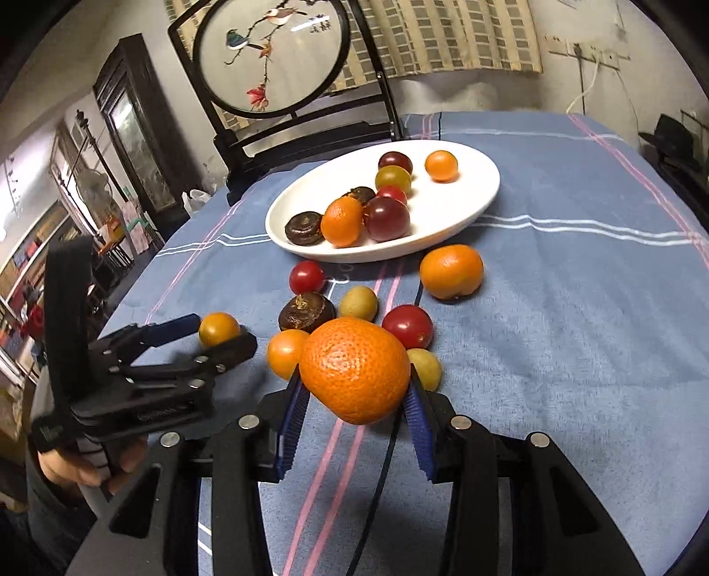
The spot at (352, 360) sits 0.098 m from the camera.
From the viewpoint of this photo, the spot at (447, 199) is 0.253 m away.
Seen from the camera, the spot at (268, 375) lies at a depth of 0.187 m.
Relative to the camera, the spot at (532, 338) sits at a depth of 0.141 m.
The additional distance from the camera to the spot at (319, 223), beyond the spot at (388, 340), is 0.148 m.
The spot at (390, 107) is at a depth of 0.343 m.
The actual distance between the spot at (268, 375) and the spot at (447, 199) is close to 0.231 m.
